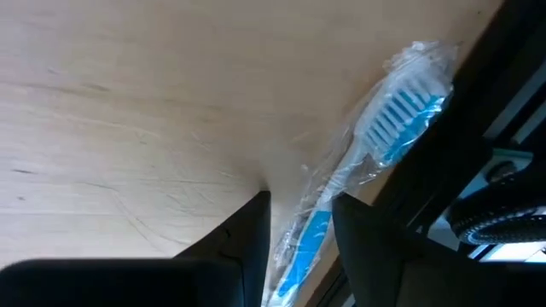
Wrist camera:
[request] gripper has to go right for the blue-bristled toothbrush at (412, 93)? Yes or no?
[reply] yes
